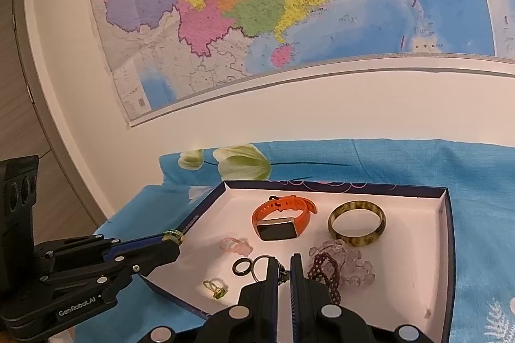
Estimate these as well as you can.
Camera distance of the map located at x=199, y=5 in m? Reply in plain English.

0.288 m, roughly.

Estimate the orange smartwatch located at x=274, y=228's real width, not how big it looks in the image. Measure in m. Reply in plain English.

I'd say 0.070 m.

